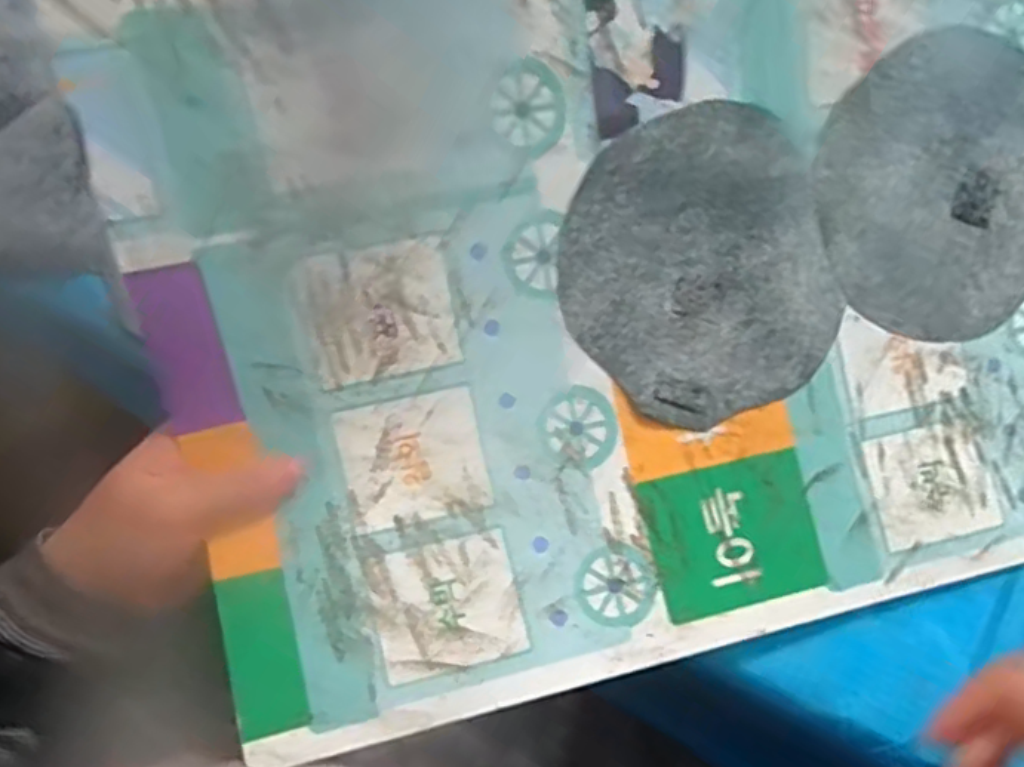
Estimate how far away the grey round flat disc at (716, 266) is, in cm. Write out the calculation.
Edges: (703, 100), (703, 431)
Physical size ≈ 16.3 cm
Size in pixels = 431 - 100 = 331 px
Focal length ≈ 830 px
Depth = focal length * physical size / size in pixels = 830 * 16.3 / 331 = 40.9 cm
